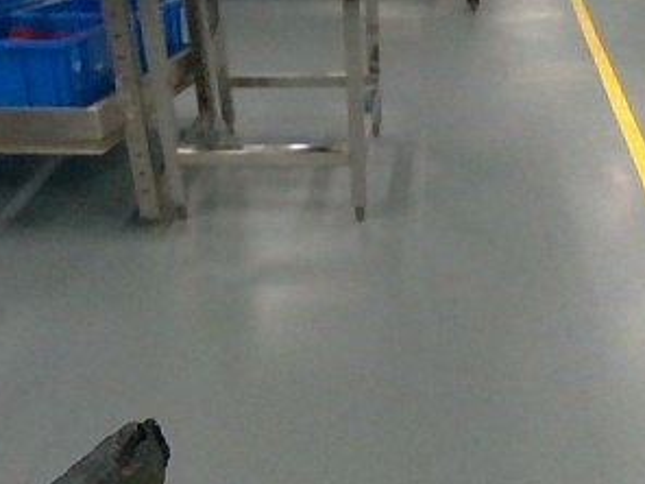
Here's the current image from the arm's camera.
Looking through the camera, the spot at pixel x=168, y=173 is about 2.3 m away.
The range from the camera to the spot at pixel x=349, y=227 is 2.3 m.
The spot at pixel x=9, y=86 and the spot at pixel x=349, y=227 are 0.8 m apart.
